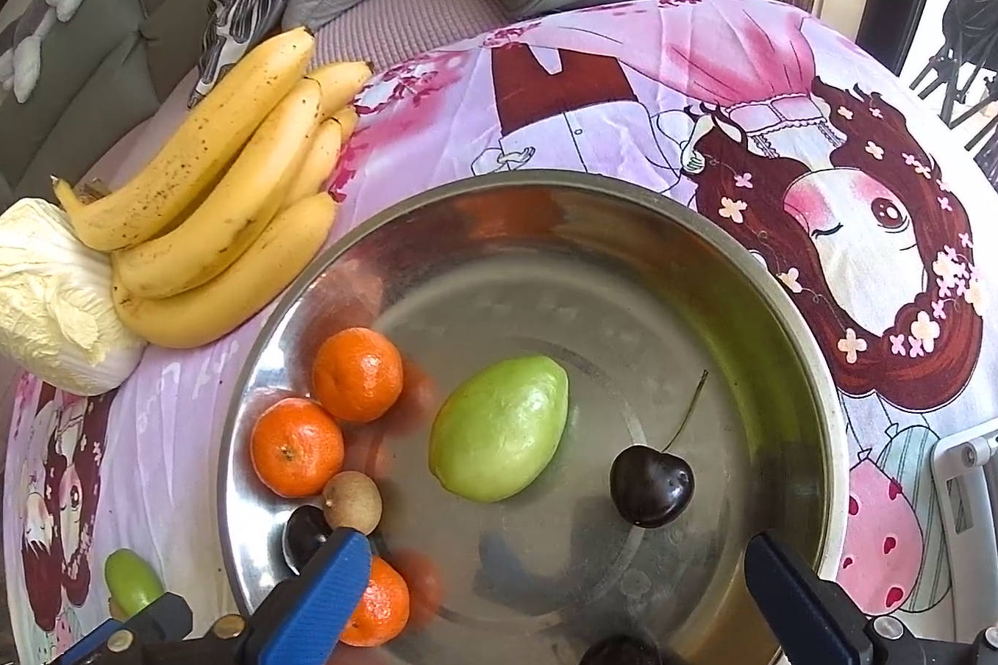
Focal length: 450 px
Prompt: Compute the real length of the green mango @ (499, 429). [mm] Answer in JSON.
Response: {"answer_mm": 53}

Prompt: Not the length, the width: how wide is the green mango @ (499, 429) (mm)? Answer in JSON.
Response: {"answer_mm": 37}

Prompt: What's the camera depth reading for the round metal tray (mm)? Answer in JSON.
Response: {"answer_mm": 176}

